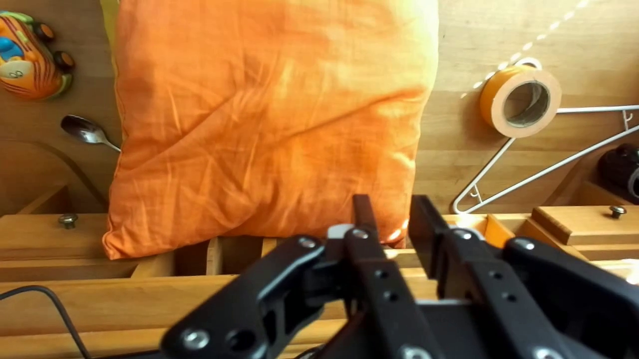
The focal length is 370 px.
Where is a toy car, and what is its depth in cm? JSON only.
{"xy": [28, 57], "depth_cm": 50.8}
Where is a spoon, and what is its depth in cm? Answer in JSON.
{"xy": [82, 128], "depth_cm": 58.9}
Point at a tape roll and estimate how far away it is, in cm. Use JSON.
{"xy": [521, 102], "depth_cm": 66.6}
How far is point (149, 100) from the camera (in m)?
0.38
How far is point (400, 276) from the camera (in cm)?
9.6
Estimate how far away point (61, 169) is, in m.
0.62
